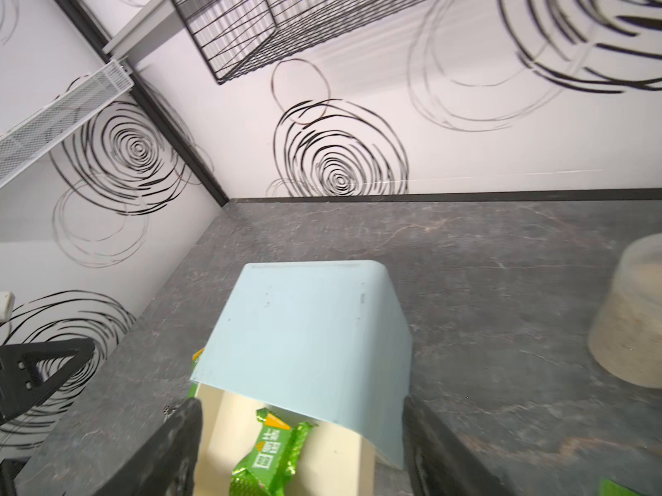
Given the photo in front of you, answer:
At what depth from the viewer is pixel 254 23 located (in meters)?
0.432

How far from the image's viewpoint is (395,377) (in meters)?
0.273

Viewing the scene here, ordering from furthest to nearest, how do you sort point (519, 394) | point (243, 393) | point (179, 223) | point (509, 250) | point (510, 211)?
1. point (179, 223)
2. point (510, 211)
3. point (509, 250)
4. point (519, 394)
5. point (243, 393)

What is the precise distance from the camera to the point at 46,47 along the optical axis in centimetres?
50.0

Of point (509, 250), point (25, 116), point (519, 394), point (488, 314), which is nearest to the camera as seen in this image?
point (519, 394)

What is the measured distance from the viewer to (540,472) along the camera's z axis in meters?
0.264

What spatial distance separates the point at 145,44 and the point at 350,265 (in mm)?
676

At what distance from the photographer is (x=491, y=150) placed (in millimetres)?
466

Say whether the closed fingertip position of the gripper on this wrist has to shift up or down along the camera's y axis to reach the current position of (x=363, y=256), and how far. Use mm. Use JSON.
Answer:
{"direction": "up", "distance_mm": 37}

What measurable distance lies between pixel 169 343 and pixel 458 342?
51.8cm

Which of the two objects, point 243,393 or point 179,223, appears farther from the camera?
point 179,223

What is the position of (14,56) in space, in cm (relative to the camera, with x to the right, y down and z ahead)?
(-60.2, -33.9, 46.4)

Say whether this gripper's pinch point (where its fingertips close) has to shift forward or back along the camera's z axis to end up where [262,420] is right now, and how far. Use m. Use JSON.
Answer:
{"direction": "forward", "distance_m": 0.148}

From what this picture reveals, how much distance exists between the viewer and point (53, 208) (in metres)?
0.532

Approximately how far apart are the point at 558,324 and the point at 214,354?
365 millimetres

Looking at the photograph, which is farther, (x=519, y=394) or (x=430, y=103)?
(x=430, y=103)

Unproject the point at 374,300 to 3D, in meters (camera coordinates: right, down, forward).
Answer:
(0.034, 0.041, 0.238)

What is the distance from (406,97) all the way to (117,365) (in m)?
0.743

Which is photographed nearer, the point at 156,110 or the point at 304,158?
the point at 304,158

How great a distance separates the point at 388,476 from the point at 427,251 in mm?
279

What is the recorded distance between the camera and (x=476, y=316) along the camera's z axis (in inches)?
14.37

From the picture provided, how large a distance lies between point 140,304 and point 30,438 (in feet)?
1.042

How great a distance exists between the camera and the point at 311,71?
486 mm

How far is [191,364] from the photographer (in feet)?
1.577

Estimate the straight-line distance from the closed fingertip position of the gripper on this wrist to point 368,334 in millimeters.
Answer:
132

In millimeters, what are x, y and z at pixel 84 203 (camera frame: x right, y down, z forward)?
(-564, -95, 577)

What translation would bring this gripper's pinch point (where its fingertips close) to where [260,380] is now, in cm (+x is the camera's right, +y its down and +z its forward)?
(-4.9, 5.1, 12.9)
